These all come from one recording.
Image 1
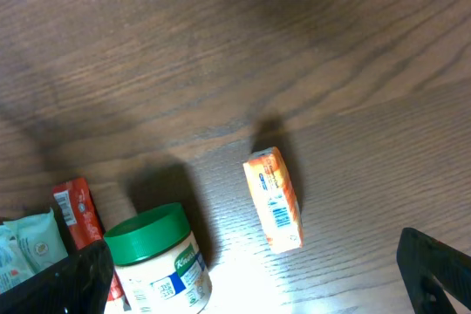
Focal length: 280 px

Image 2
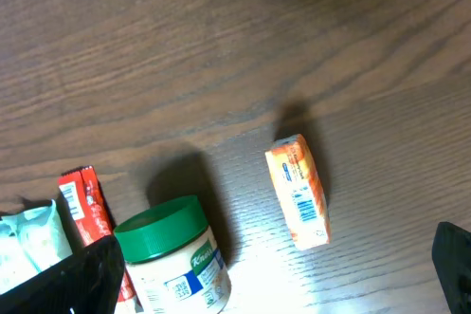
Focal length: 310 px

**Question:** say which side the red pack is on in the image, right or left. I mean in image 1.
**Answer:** Left

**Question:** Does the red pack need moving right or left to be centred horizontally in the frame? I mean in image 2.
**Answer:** Right

